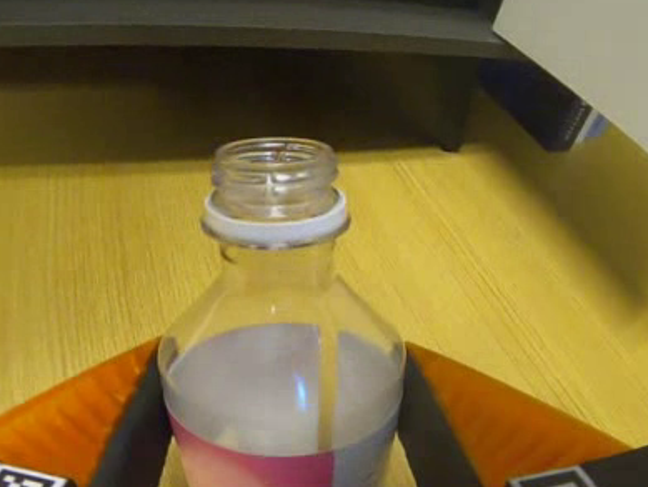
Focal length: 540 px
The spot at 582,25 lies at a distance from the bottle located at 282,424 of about 0.292 m.
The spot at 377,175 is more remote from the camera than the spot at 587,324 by 0.059 m.
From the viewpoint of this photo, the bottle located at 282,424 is 0.112 m away.
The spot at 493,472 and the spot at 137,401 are 0.080 m apart.
